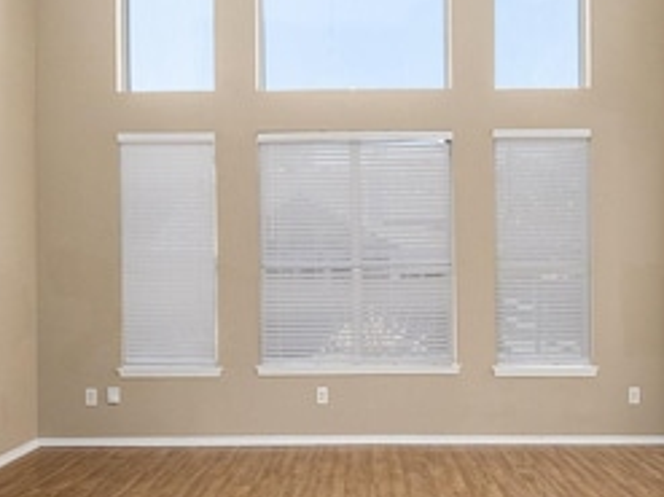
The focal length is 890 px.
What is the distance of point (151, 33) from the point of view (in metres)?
6.96

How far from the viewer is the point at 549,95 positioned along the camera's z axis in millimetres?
6627

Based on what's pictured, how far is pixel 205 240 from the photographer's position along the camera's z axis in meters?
6.76

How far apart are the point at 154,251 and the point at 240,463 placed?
1767 mm

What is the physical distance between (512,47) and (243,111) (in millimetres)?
2106

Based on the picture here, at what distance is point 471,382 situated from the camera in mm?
6581

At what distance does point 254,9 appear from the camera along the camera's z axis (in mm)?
6783

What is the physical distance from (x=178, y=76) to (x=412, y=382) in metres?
2.94

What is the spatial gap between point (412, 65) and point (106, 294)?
2.89 m

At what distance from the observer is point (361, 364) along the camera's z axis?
6672 mm

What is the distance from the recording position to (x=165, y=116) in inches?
267

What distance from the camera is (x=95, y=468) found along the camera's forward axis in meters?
5.99

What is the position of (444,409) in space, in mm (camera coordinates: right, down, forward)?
(856, 1216, 6592)

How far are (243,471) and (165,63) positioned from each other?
316 cm

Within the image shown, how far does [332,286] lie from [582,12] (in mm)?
2837

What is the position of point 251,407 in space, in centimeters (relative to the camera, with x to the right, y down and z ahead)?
(-60, 120, 668)

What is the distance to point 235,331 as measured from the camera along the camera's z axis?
6.70 m

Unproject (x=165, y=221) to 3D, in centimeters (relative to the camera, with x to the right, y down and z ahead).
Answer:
(-124, -20, 678)
